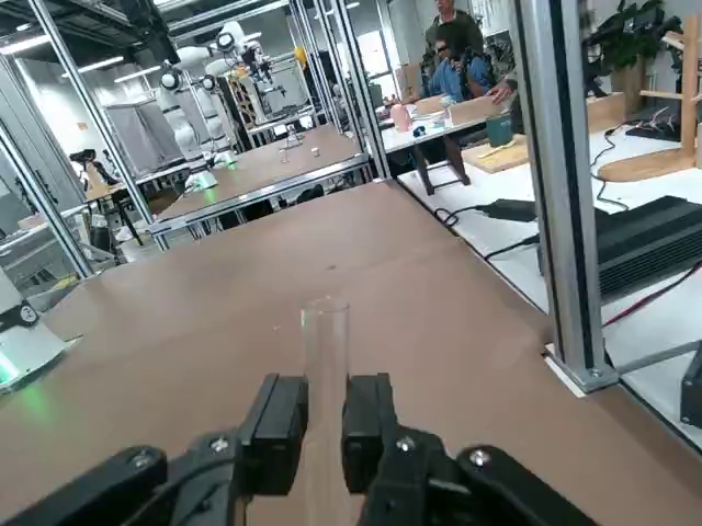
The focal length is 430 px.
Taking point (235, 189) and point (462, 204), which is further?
point (235, 189)

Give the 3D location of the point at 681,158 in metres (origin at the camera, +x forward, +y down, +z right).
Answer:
(0.959, -0.249, 0.746)

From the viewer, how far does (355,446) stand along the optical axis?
0.371 feet

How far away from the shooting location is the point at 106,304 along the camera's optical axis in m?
1.25

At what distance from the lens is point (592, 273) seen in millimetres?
428

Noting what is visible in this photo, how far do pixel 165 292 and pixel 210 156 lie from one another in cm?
256.8

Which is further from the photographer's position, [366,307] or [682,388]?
[366,307]

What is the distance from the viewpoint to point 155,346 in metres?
0.88

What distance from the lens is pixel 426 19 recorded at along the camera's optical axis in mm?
5617

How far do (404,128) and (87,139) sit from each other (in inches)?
191.79

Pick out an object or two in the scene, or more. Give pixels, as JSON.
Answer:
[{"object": "clear glass test tube", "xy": [326, 334]}]

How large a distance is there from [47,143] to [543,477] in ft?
20.29

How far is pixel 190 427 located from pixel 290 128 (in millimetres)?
5830

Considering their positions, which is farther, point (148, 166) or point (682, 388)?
point (148, 166)

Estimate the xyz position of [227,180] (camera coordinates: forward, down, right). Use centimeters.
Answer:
(291.6, -60.1, -87.3)

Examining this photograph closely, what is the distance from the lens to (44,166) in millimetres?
4888

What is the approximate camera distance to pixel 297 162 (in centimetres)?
269.0

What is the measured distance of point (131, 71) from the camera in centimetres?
623.8
